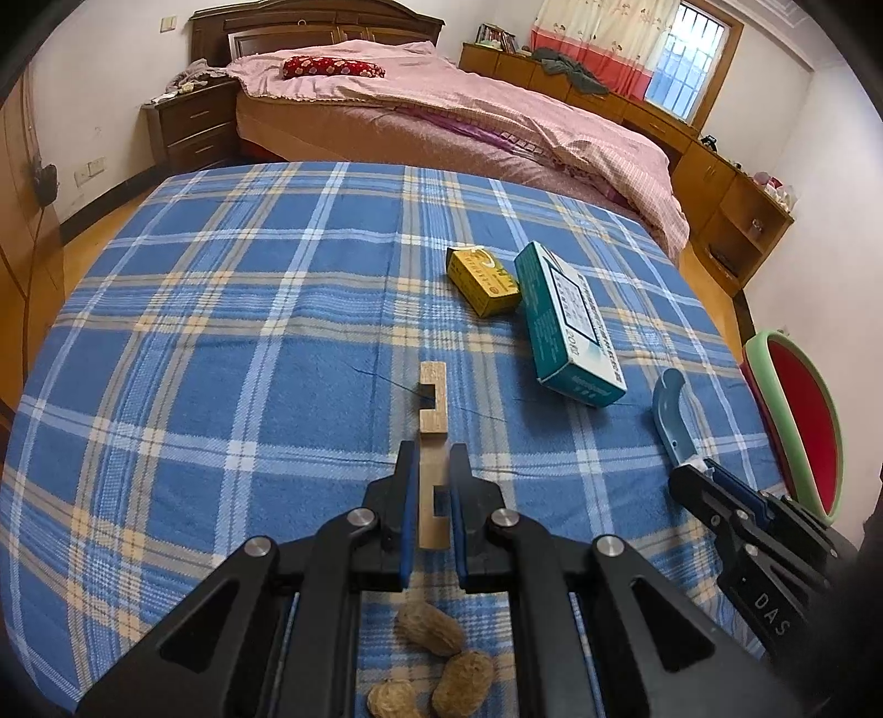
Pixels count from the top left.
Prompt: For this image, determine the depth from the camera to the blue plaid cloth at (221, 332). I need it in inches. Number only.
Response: 5.7

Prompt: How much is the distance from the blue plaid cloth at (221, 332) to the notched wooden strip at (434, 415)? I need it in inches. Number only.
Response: 4.5

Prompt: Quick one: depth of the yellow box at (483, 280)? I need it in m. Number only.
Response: 0.179

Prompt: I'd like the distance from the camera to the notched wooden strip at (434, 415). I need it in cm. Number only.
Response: 12.8

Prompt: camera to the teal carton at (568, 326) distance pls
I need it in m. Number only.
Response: 0.145

